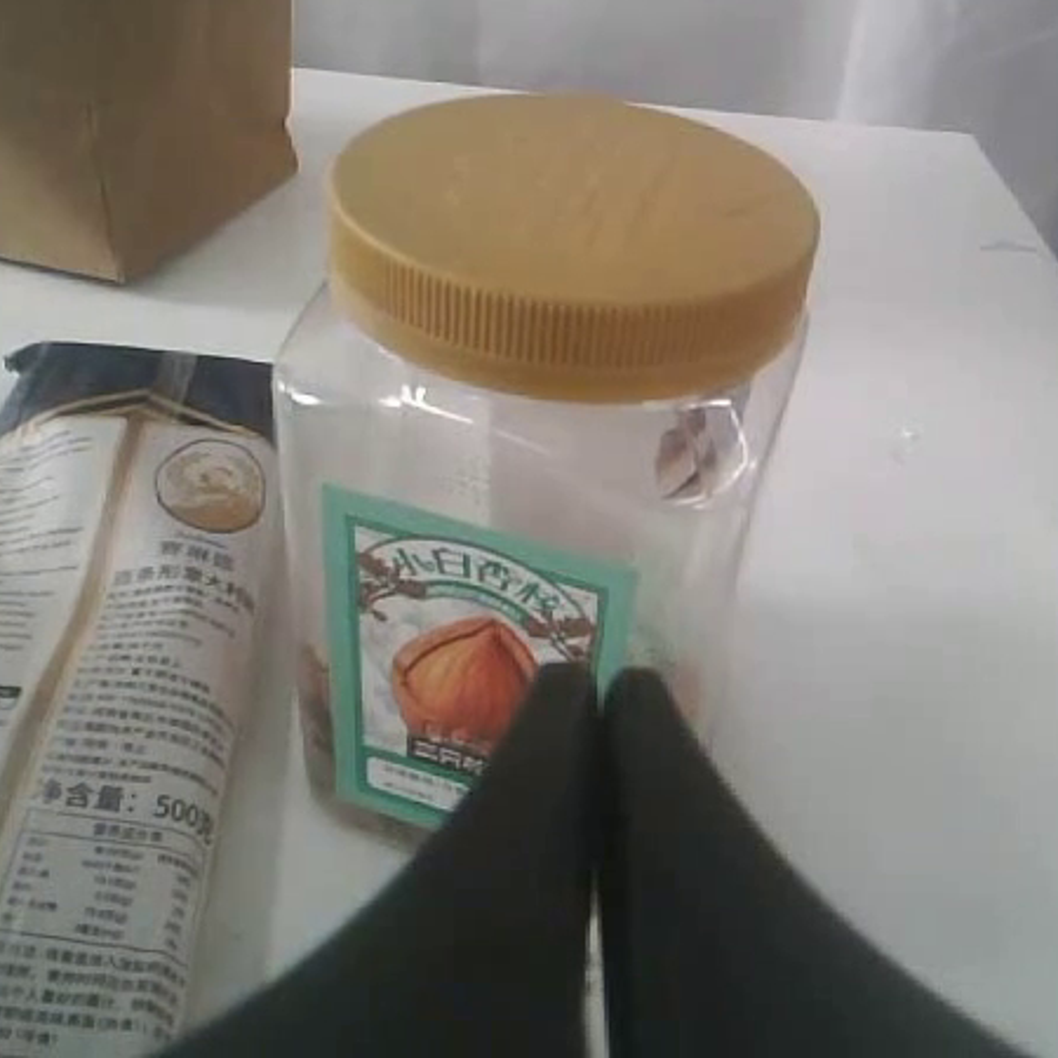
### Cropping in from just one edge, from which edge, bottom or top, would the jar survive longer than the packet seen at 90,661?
Bottom

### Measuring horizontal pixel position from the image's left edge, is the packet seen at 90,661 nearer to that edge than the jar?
Yes

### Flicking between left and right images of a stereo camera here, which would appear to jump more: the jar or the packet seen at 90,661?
The jar

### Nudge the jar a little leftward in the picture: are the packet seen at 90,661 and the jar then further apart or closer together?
Closer together

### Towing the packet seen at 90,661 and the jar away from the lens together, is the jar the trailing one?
Yes

